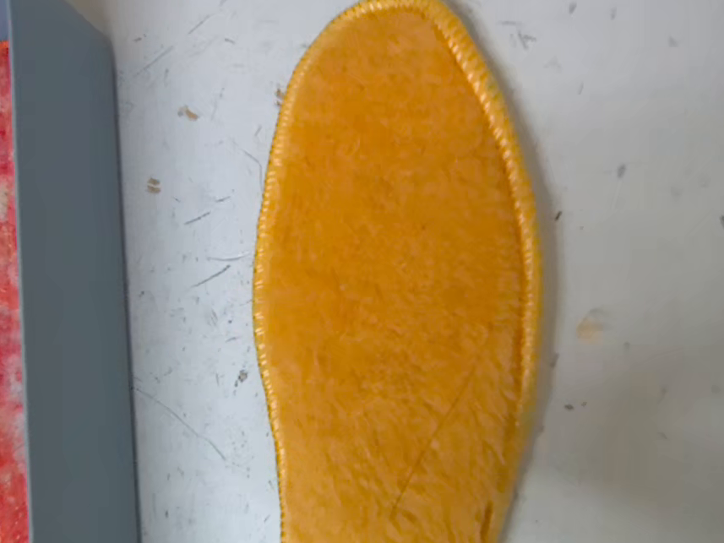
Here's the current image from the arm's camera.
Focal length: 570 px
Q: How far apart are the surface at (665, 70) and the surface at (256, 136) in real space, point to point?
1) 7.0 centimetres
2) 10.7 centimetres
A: 2) 10.7 centimetres
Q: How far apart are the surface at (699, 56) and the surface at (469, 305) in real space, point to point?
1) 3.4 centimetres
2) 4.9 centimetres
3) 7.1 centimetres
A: 3) 7.1 centimetres
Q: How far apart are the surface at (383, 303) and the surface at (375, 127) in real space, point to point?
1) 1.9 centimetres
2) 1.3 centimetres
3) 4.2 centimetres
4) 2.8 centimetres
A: 3) 4.2 centimetres
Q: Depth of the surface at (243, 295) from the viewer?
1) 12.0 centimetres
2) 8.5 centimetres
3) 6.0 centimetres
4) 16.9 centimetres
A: 4) 16.9 centimetres
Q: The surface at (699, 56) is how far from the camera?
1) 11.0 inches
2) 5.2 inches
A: 2) 5.2 inches
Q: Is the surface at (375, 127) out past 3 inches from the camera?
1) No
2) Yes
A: 2) Yes
